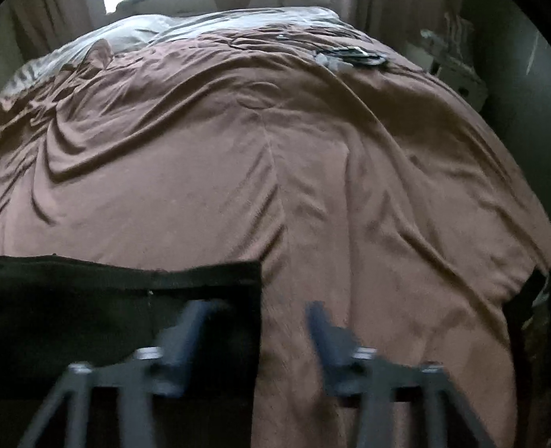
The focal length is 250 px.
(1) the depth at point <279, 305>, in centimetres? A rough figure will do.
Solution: Close to 14 centimetres.
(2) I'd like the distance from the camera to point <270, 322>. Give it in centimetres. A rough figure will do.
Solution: 13 centimetres.
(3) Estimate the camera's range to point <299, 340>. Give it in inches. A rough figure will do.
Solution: 5 inches.
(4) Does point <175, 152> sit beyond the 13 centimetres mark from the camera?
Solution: Yep
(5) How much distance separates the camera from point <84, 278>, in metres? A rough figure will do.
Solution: Depth: 0.14 metres.
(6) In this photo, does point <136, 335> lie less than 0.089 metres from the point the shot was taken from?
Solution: Nope
